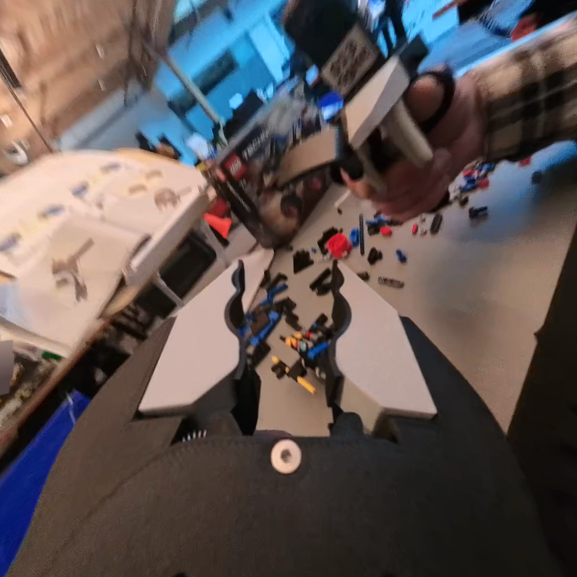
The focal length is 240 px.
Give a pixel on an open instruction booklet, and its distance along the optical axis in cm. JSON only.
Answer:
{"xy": [78, 234], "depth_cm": 34.3}

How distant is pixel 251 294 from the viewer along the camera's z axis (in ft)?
1.462

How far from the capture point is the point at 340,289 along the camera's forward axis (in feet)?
0.350

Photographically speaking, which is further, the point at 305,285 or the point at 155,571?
the point at 305,285

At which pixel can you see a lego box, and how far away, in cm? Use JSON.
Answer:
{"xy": [265, 187], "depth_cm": 42.7}

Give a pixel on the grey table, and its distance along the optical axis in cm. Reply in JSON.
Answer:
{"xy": [453, 296], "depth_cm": 22.1}

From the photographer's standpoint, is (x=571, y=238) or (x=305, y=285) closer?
(x=571, y=238)

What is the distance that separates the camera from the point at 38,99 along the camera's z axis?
169.47 inches

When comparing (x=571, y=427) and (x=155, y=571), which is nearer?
(x=155, y=571)

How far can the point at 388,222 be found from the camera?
33.1 cm

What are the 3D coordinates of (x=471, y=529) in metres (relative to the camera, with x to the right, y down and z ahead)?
(0.030, 0.040, 0.040)

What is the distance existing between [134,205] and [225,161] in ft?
0.552

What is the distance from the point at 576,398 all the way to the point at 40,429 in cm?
238.0

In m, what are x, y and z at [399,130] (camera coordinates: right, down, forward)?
(0.063, -0.090, 0.138)

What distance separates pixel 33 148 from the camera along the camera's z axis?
4865 millimetres

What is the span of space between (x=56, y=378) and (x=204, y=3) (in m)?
7.030

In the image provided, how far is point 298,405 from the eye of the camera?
0.249 m

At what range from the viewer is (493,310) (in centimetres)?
19.4

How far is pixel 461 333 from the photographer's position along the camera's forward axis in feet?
0.653

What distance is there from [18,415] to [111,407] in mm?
2097
